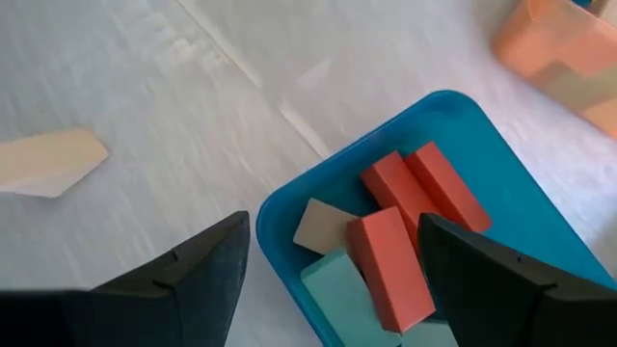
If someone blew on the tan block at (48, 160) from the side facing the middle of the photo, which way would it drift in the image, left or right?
left
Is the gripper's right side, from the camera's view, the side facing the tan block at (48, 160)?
no
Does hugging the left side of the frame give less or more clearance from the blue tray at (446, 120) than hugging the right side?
more
